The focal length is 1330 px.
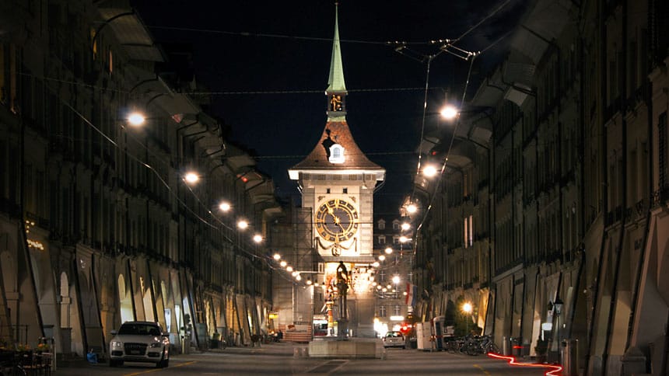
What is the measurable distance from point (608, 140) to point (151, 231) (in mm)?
35210

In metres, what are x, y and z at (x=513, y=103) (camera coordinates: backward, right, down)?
(-67.69, 9.07, -4.29)

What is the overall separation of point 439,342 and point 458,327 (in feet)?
6.63

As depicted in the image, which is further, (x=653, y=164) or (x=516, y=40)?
(x=516, y=40)

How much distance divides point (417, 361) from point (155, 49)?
18796 millimetres

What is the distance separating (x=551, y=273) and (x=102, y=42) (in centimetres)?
2066

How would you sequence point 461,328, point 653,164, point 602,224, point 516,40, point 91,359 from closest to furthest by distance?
point 653,164
point 602,224
point 91,359
point 516,40
point 461,328

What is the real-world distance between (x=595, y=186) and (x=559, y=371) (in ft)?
20.5

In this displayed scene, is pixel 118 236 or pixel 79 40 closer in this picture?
pixel 79 40

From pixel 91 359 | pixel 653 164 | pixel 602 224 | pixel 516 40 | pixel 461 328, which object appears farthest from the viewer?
pixel 461 328

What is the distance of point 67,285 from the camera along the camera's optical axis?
48.2 meters

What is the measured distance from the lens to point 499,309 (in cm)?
7206

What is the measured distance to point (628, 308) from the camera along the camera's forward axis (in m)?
33.0

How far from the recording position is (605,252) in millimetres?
35750

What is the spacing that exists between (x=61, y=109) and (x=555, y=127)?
19.3 metres

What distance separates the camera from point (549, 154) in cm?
5491

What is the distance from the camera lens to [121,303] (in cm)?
6028

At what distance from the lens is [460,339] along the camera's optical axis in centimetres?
7262

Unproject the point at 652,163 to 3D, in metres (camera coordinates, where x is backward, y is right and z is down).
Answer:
(-29.34, 7.00, -0.54)

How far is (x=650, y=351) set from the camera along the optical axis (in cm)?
2928

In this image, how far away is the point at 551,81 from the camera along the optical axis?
179 feet

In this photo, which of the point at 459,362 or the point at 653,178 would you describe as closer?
the point at 653,178

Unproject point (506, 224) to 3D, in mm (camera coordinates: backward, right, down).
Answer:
(-70875, 9127, 1966)
